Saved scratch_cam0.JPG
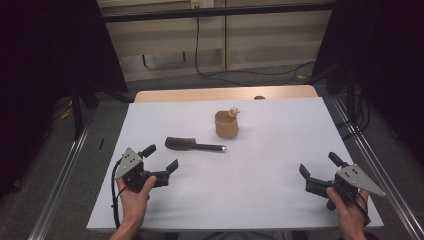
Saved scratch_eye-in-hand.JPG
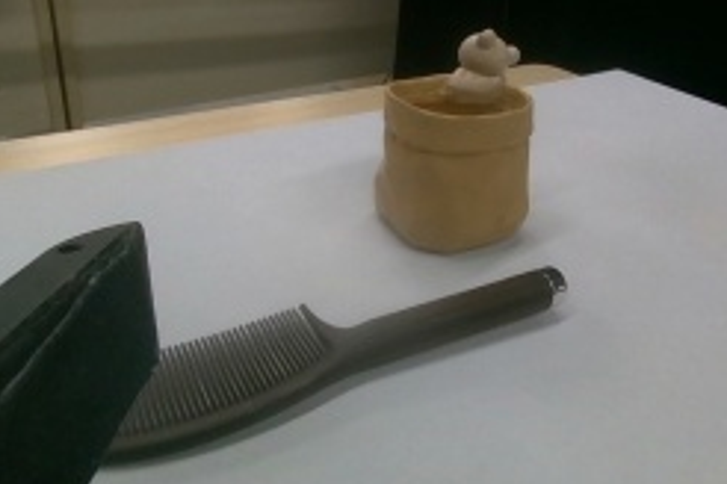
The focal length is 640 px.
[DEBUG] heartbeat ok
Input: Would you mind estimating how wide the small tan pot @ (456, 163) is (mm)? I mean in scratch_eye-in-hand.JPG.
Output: Best guess: 75mm.
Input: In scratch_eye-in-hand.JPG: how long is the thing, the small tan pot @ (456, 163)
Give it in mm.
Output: Looks like 114mm.
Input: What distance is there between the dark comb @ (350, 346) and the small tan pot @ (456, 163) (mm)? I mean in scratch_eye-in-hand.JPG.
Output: I'd say 108mm.
